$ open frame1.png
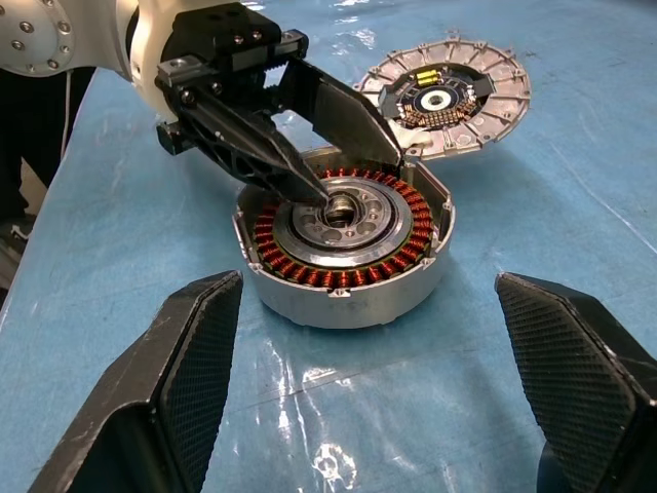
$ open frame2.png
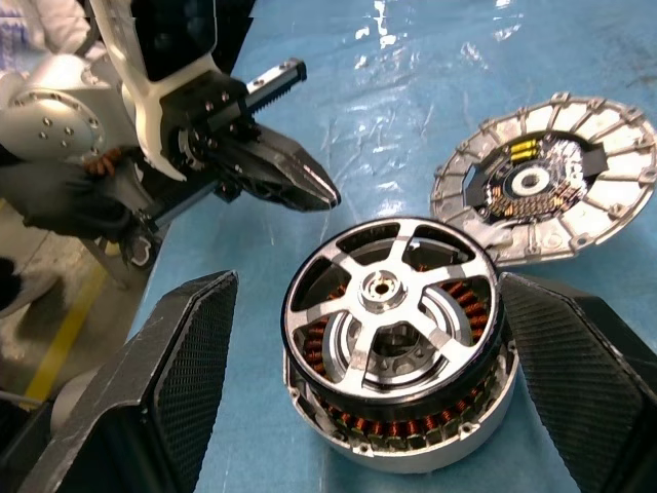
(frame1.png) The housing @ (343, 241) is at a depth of 6.5 in.
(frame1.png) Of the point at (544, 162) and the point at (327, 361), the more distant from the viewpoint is the point at (544, 162).
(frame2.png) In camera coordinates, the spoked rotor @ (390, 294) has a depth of 6.2 in.
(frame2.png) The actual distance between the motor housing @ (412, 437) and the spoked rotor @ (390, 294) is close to 2.0 in.
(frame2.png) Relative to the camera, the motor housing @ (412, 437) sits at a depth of 5.5 in.
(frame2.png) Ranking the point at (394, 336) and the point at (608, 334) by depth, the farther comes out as the point at (394, 336).
